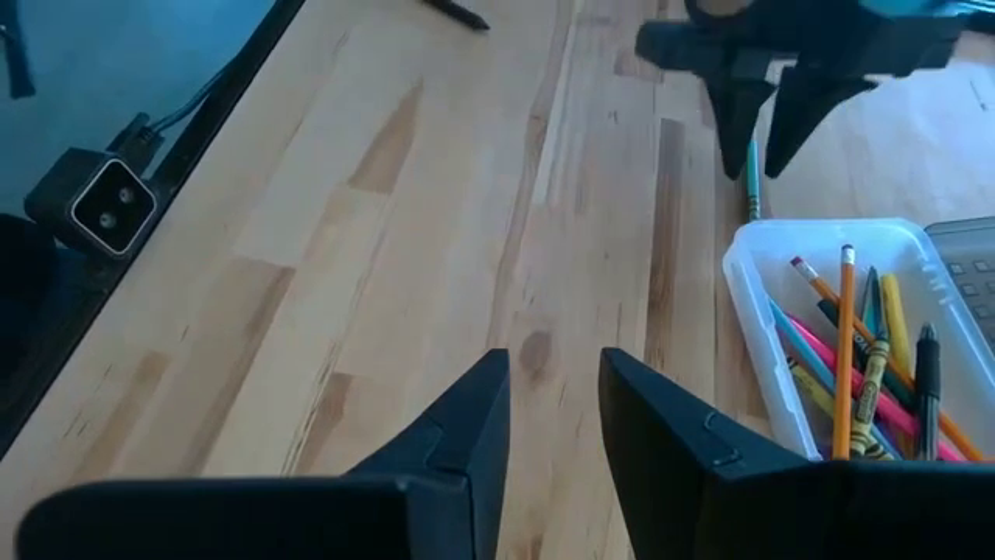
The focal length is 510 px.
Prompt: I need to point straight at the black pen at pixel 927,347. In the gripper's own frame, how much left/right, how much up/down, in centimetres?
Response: Right 24.2 cm, down 8.7 cm

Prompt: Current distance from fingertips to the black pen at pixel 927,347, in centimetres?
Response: Roughly 30.9 cm

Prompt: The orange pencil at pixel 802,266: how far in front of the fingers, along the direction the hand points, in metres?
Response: Roughly 0.225 m

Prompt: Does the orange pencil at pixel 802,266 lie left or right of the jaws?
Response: Right

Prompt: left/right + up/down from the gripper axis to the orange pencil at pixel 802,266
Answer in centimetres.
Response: Right 18.9 cm, down 5.4 cm

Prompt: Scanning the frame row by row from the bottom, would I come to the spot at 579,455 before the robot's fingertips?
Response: Yes

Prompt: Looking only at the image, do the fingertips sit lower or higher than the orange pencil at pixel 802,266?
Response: Lower

